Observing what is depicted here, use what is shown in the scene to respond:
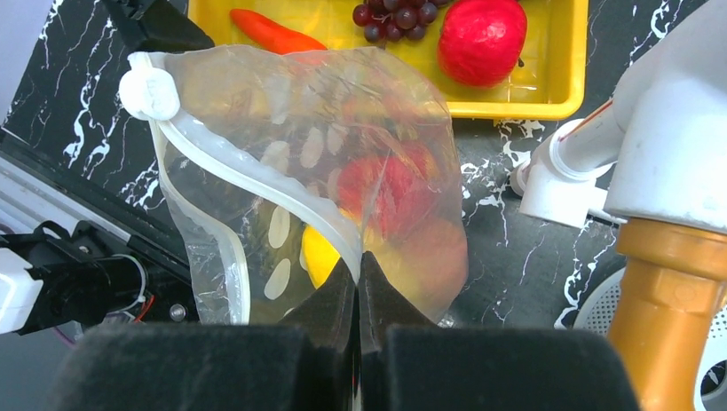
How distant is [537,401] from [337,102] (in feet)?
0.556

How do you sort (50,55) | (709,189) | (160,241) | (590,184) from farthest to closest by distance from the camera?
(50,55) → (160,241) → (590,184) → (709,189)

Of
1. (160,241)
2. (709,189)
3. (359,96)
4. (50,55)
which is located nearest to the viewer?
(709,189)

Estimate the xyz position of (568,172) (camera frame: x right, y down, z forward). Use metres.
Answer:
(0.112, -0.018, 0.210)

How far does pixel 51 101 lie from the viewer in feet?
1.620

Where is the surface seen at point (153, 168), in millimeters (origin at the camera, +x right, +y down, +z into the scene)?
(-254, -45, 461)

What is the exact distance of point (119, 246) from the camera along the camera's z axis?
1.506ft

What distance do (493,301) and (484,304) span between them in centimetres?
1.0

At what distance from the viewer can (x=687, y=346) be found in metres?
0.092

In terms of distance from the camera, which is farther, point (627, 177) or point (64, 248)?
point (64, 248)

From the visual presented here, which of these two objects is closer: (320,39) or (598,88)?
(598,88)

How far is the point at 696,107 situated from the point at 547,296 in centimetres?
31.9

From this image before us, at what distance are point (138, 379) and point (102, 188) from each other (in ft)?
1.780

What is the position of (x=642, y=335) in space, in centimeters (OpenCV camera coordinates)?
(6.9, 3.2, 9.4)

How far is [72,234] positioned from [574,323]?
0.581 meters

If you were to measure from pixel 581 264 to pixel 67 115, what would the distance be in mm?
625

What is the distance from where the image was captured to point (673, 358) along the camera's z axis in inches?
3.61

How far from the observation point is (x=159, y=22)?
0.313 meters

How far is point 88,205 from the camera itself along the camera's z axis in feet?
1.573

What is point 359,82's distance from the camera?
0.203 meters

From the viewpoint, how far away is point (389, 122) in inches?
8.15

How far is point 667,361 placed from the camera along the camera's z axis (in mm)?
92

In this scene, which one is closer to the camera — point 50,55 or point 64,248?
point 64,248
